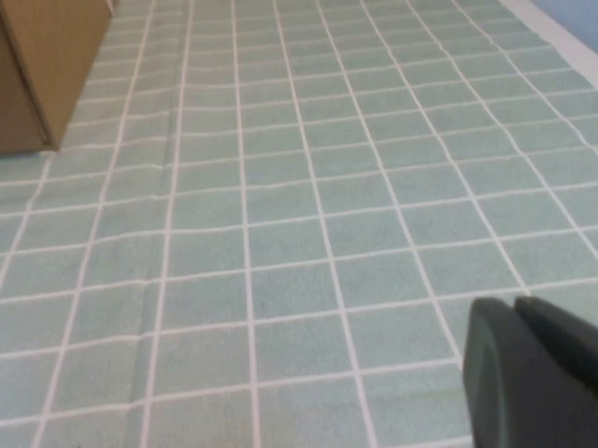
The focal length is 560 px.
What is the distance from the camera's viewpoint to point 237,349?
27.8 centimetres

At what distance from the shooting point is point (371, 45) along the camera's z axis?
0.541m

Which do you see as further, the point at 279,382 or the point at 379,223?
the point at 379,223

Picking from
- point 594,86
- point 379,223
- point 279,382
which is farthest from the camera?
point 594,86

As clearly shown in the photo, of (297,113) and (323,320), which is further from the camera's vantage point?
(297,113)

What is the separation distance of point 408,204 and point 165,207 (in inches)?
6.16

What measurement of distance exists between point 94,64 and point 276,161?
0.846 feet

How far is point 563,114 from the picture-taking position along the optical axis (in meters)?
0.423

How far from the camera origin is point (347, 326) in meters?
0.285

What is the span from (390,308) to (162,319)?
0.119m

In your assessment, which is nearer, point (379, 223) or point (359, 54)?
point (379, 223)

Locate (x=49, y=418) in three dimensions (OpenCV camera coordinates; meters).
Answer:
(-0.109, 0.085, 0.257)

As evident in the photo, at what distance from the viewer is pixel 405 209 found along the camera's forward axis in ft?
1.154

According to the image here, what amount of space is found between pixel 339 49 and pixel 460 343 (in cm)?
35.2

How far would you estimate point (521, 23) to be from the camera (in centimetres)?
55.2

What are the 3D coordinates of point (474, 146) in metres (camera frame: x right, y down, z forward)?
(0.128, -0.059, 0.399)

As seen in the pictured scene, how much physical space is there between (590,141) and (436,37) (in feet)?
0.669

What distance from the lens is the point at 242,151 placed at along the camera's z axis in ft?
1.361

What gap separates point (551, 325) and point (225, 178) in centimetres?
31.1

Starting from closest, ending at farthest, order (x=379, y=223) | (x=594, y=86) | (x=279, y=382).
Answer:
(x=279, y=382) → (x=379, y=223) → (x=594, y=86)

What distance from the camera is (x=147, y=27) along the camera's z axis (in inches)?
24.36

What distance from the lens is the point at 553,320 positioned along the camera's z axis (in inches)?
3.90

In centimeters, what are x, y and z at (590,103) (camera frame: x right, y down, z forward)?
(22.7, -9.7, 43.2)
